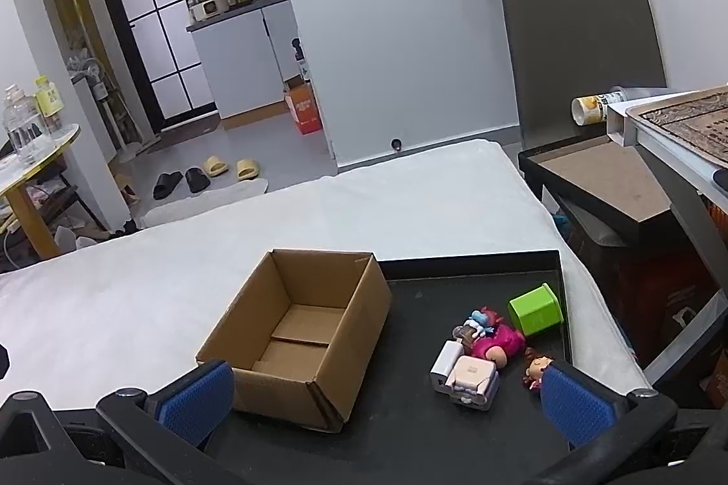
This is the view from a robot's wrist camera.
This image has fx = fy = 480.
A gripper closing on the green cube needs an opening of about 58 millimeters.
Of the grey chair and the white charger block, the one nearer the lens is the white charger block.
The z-distance from the camera to the black tray is 476 millimeters.
Of the empty open cardboard box and the green cube, the lower depth value goes to the green cube.
From the white charger block located at (x=447, y=364) to the black tray located at (x=417, y=433) it is 81 millimeters.
